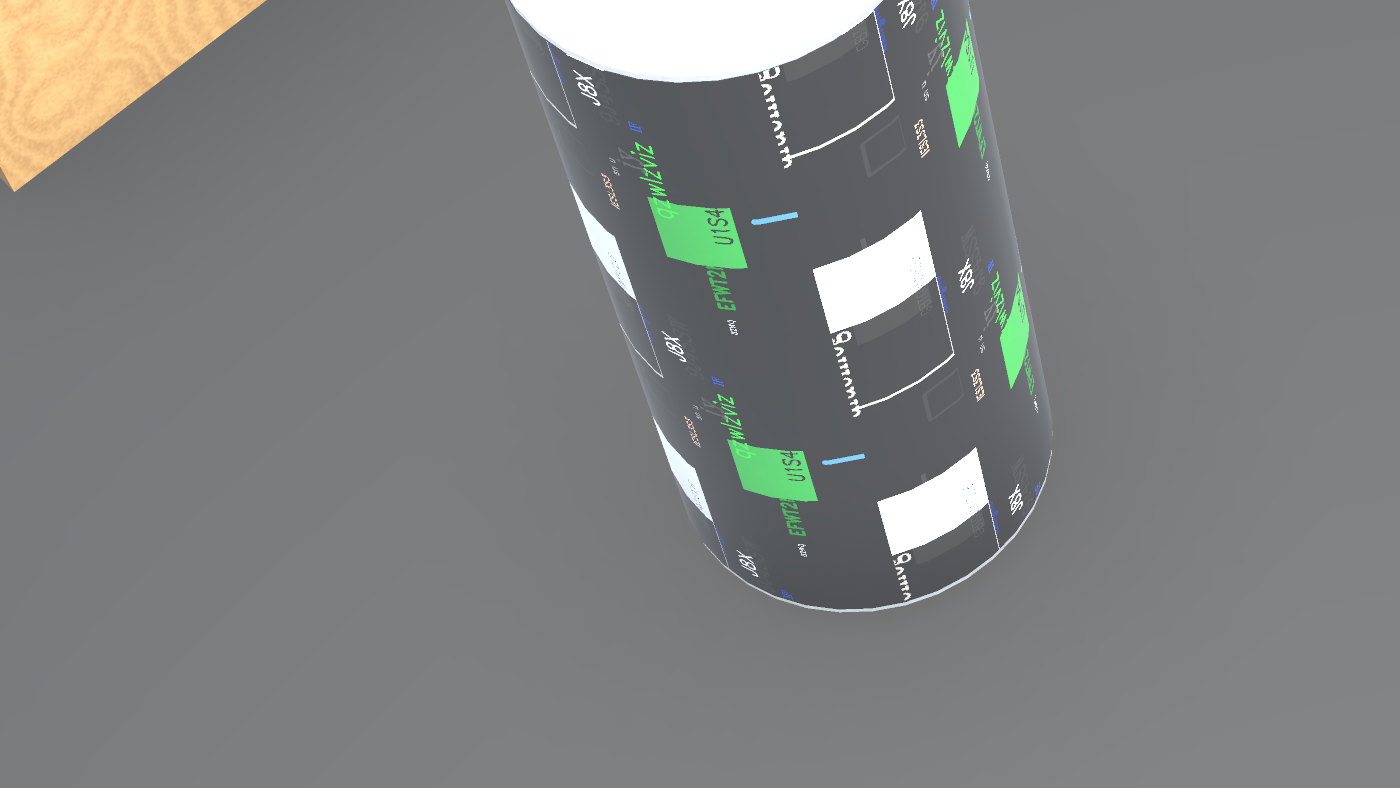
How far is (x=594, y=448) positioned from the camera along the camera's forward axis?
604 mm

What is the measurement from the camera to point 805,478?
54.8 centimetres

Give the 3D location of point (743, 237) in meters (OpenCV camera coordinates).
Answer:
(0.005, -0.019, 0.500)

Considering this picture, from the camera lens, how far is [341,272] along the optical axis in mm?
628

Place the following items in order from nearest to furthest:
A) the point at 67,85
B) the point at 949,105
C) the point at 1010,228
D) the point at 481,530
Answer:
the point at 949,105 → the point at 1010,228 → the point at 481,530 → the point at 67,85

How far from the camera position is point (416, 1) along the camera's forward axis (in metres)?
0.65

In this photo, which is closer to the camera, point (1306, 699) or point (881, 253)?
point (881, 253)

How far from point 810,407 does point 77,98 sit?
0.531 feet

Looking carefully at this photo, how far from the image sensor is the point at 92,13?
24.93 inches

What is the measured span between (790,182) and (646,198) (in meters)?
0.02

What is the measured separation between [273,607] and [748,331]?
11.2 centimetres

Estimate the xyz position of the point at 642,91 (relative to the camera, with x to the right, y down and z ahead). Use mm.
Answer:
(-6, -34, 477)

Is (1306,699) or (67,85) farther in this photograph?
(67,85)

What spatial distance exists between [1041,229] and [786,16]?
0.15 m

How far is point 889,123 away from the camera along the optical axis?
0.49 metres

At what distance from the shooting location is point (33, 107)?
0.64m

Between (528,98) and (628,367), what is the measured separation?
0.171ft

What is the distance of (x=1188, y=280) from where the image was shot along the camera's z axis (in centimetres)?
60.2

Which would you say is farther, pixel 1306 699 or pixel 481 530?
pixel 481 530

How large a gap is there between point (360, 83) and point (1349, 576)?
174 millimetres

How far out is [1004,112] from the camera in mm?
622

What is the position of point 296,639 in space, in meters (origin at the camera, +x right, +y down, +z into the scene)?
(-0.057, 0.035, 0.596)

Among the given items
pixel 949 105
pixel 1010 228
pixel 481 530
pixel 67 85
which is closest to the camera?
pixel 949 105
